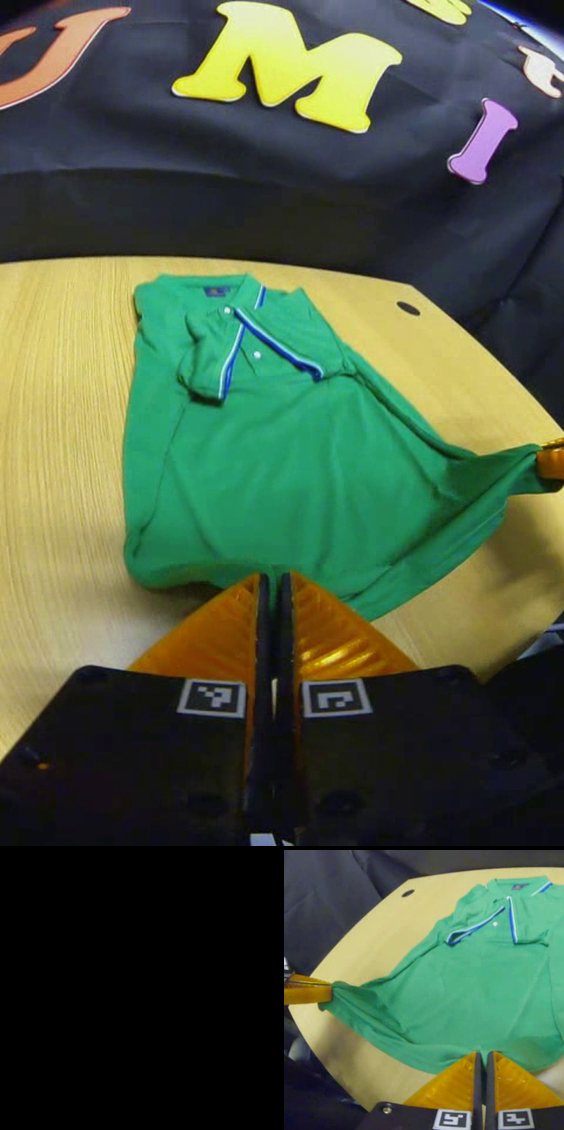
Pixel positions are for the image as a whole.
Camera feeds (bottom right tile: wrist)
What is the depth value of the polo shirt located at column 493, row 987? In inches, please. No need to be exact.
12in
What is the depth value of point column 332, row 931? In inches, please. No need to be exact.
41in
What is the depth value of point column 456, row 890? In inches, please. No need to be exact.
22in
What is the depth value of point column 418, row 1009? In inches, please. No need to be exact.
13in
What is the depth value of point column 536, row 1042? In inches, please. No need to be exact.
8in
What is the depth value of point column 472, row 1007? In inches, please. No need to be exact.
12in
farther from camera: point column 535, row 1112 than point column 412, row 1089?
No
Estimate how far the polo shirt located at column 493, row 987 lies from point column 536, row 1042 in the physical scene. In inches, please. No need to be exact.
5in
